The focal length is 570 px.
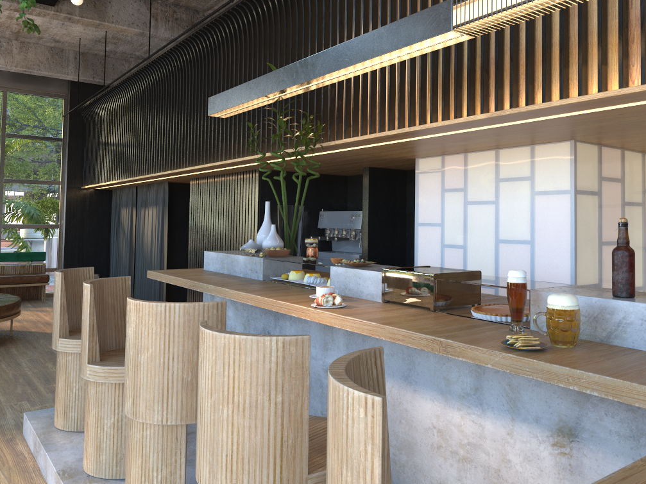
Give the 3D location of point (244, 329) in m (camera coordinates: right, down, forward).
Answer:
(-0.55, 0.62, 4.16)

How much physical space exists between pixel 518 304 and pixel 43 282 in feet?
33.4

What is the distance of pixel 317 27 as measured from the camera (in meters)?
4.44

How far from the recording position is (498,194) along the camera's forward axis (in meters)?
4.24

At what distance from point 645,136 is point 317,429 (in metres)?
2.85

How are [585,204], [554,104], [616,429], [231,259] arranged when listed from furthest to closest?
[231,259]
[585,204]
[554,104]
[616,429]

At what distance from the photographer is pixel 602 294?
1982 mm

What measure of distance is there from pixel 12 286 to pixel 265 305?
8772 millimetres

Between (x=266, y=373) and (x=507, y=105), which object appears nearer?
(x=266, y=373)

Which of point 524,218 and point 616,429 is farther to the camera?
point 524,218

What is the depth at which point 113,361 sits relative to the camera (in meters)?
3.11

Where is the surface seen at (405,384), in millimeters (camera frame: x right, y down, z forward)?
(393, 673, 2735)

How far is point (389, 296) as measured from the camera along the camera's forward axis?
9.21ft

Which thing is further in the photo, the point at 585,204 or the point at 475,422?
the point at 585,204

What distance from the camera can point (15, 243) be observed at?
10874 mm

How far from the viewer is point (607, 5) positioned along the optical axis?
2.48 meters

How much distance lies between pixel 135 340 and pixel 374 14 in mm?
2683

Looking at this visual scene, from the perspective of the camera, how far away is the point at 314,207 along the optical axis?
6803 mm

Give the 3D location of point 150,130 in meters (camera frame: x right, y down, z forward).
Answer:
(-2.33, -1.52, 7.90)

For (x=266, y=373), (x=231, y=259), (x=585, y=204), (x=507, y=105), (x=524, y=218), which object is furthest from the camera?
(x=231, y=259)

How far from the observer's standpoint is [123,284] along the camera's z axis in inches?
136

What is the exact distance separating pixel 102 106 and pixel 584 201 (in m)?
8.55

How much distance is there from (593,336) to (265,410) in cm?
112
